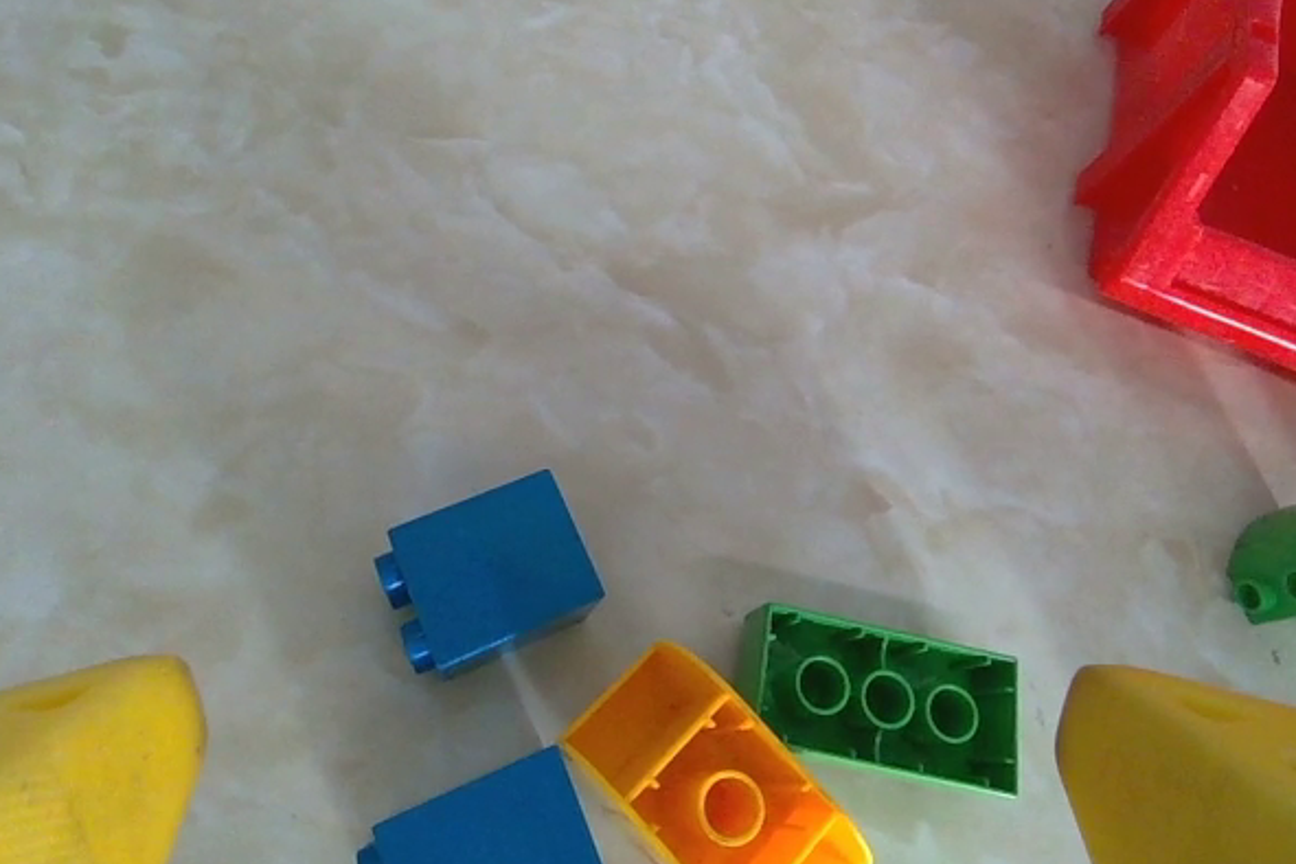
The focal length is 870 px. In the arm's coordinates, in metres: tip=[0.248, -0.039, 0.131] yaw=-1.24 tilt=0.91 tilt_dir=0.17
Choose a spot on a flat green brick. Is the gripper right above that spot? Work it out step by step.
Flat green brick: pixel (878, 694)
Going straight down, the gripper lands at: (536, 747)
Error right in the image ≈ 0.083 m
Error up in the image ≈ 0.014 m
Image right, in the arm's axes = (cos(yaw), sin(yaw)) = (cos(-1.24), sin(-1.24)) = (0.325, -0.946)
Image up, in the arm's axes = (-sin(yaw), cos(yaw)) = (0.946, 0.325)
Move = error right · image right + error up · image up = 0.083 · (0.325, -0.946) + 0.014 · (0.946, 0.325) = (0.040, -0.074) m
New position = tip + move = (0.248, -0.039) + (0.040, -0.074) = (0.288, -0.113) m
Length of the move = √(0.040² + (-0.074)²) = 0.084 m
Lined up (within 0.02 m)? 0.084 ≥ 0.02, so no
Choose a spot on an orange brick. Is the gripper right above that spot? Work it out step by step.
Orange brick: pixel (715, 803)
Going straight down, the gripper lands at: (536, 747)
Error right in the image ≈ 0.035 m
Error up in the image ≈ -0.010 m
Image right, in the arm's axes = (cos(yaw), sin(yaw)) = (cos(-1.24), sin(-1.24)) = (0.325, -0.946)
Image up, in the arm's axes = (-sin(yaw), cos(yaw)) = (0.946, 0.325)
Move = error right · image right + error up · image up = 0.035 · (0.325, -0.946) + (-0.010) · (0.946, 0.325) = (0.002, -0.036) m
New position = tip + move = (0.248, -0.039) + (0.002, -0.036) = (0.250, -0.075) m
Length of the move = √(0.002² + (-0.036)²) = 0.036 m
Lined up (within 0.02 m)? 0.036 ≥ 0.02, so no
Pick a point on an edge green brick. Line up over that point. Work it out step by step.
Edge green brick: pixel (1292, 553)
Going straight down, the gripper lands at: (536, 747)
Error right in the image ≈ 0.204 m
Error up in the image ≈ 0.053 m
Image right, in the arm's axes = (cos(yaw), sin(yaw)) = (cos(-1.24), sin(-1.24)) = (0.325, -0.946)
Image up, in the arm's axes = (-sin(yaw), cos(yaw)) = (0.946, 0.325)
Move = error right · image right + error up · image up = 0.204 · (0.325, -0.946) + 0.053 · (0.946, 0.325) = (0.116, -0.176) m
New position = tip + move = (0.248, -0.039) + (0.116, -0.176) = (0.364, -0.215) m
Length of the move = √(0.116² + (-0.176)²) = 0.211 m
Lined up before moving (within 0.02 m)? 0.211 ≥ 0.02, so no
